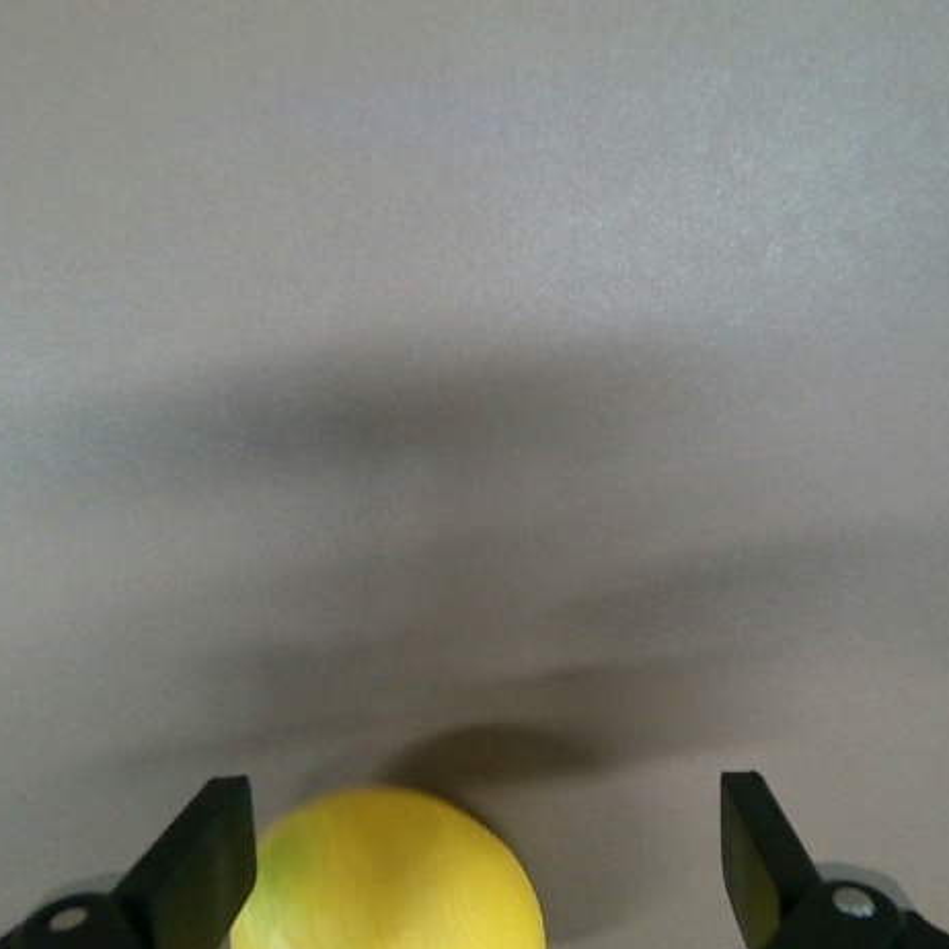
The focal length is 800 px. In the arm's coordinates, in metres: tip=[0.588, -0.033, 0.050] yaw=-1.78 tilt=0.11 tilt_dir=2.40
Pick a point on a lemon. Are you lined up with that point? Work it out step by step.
Lemon: at (387, 888)
Spot straight below the gripper: (503, 710)
Offset right in the image ≈ -0.018 m
Offset up in the image ≈ -0.012 m
Image right, in the arm's axes = (cos(yaw), sin(yaw)) = (cos(-1.78), sin(-1.78)) = (-0.208, -0.978)
Image up, in the arm's axes = (-sin(yaw), cos(yaw)) = (0.978, -0.208)
Move = offset right · image right + offset up · image up = -0.018 · (-0.208, -0.978) + (-0.012) · (0.978, -0.208) = (-0.008, 0.020) m
New position = tip + move = (0.588, -0.033) + (-0.008, 0.020) = (0.580, -0.013) m
Length of the move = √((-0.008)² + 0.020²) = 0.022 m
Lined up (within 0.02 m)? 0.022 ≥ 0.02, so no
